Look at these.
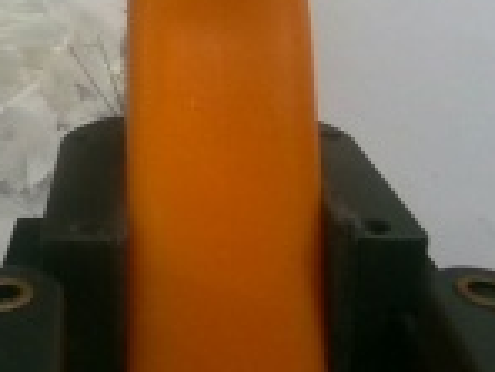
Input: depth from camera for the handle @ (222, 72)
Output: 8.3 cm
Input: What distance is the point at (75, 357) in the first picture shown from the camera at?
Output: 7.6 cm
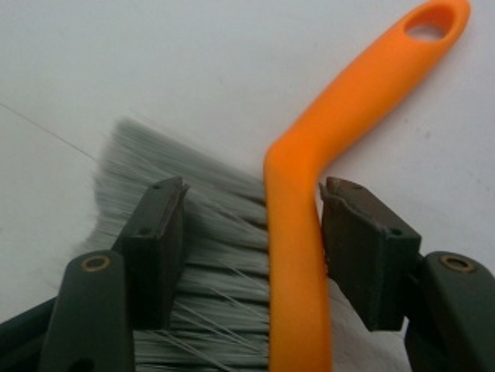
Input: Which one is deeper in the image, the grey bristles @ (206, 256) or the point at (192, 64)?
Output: the point at (192, 64)
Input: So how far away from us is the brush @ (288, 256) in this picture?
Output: 9.5 cm
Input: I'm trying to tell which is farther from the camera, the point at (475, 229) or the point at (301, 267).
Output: the point at (475, 229)
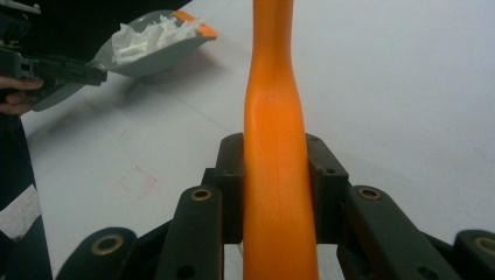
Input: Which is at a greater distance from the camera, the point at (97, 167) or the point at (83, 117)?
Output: the point at (83, 117)
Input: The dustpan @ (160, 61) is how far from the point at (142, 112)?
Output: 7.2 cm
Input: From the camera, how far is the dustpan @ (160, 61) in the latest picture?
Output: 32.0 cm
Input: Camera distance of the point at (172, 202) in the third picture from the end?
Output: 8.0 cm
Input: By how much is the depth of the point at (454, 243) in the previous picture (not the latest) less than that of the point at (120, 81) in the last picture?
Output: 29.7 cm
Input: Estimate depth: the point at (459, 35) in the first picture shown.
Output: 31.2 cm
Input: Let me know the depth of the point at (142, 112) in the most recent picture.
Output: 33.8 cm
